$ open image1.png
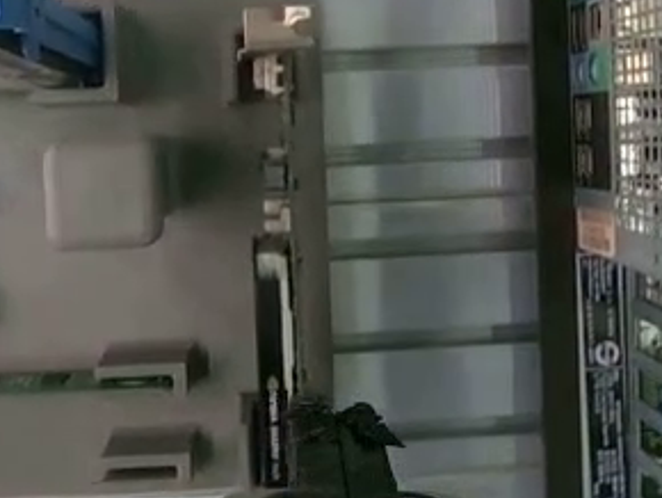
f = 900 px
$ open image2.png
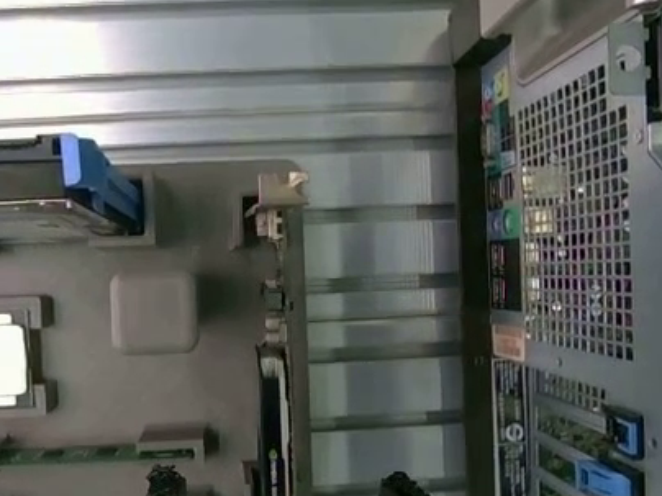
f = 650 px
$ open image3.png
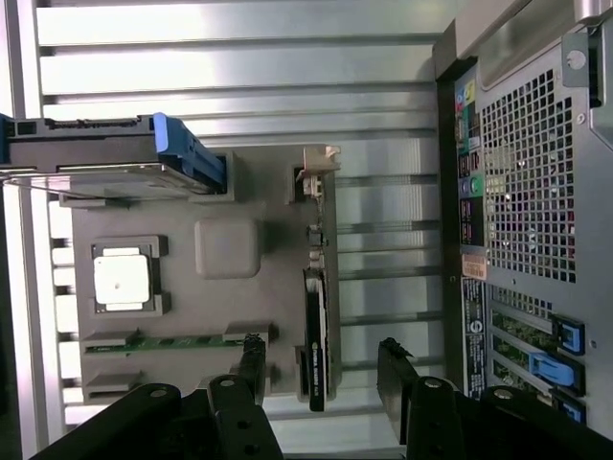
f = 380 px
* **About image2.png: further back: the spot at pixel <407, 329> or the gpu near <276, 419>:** the spot at pixel <407, 329>
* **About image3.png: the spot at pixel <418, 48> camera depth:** 31.9 cm
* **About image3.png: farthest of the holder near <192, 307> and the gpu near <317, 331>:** the holder
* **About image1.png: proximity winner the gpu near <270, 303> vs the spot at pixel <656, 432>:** the gpu near <270, 303>
